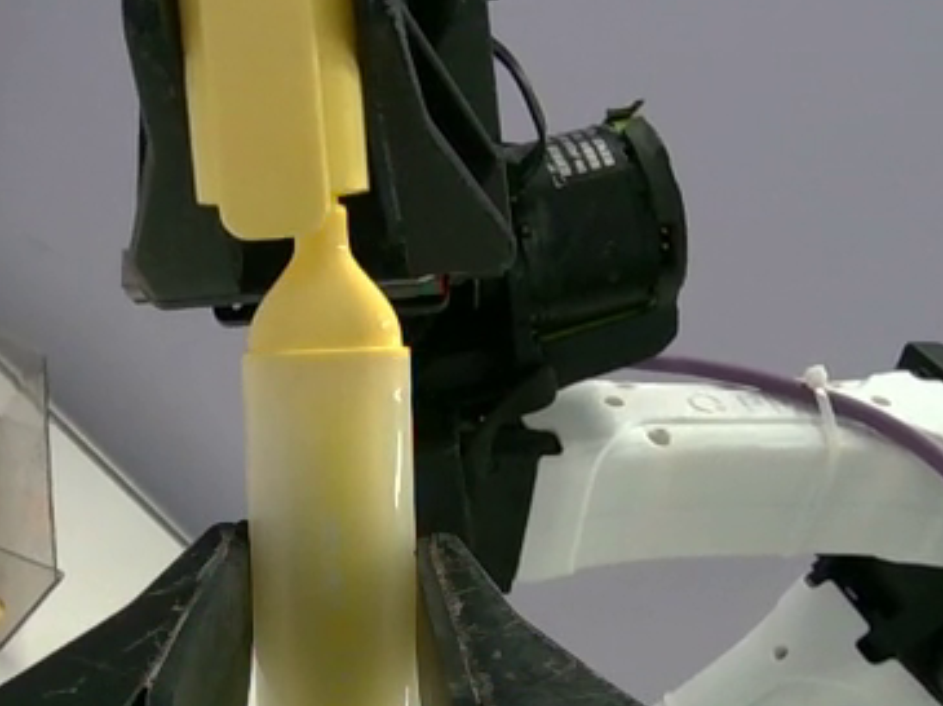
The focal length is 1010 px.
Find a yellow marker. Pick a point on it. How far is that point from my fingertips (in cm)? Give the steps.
Where the fingertips would meet: at (335, 549), depth ≈ 14.9 cm
Yellow marker: at (277, 128), depth ≈ 12.8 cm
Ahead = object depth - fingertip depth = 12.8 - 14.9 = -2.1 cm
Right of the fingertips ≈ -0.7 cm
Down from the fingertips ≈ -5.6 cm
Straight-line distance = sqrt(ahead^2 + right^2 + down^2) = sqrt((-2.1)^2 + (-0.7)^2 + (-5.6)^2) = 6.0 cm
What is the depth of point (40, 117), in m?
0.777
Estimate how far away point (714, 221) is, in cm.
67.3
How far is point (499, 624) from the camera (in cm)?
10.3
